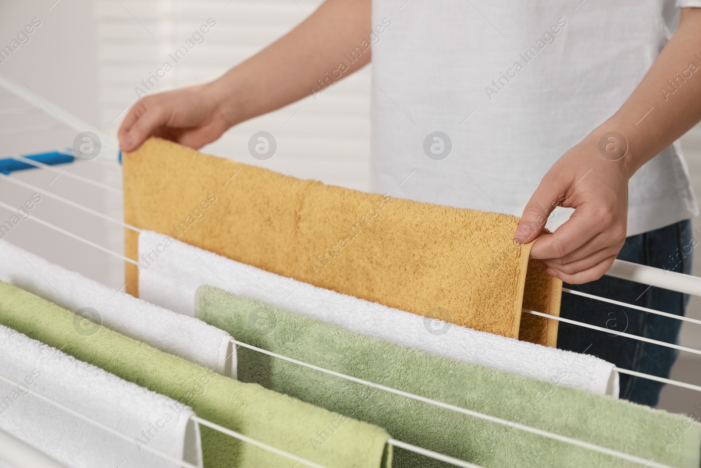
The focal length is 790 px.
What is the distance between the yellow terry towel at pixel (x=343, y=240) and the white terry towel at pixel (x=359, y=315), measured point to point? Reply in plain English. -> I get 72 millimetres.
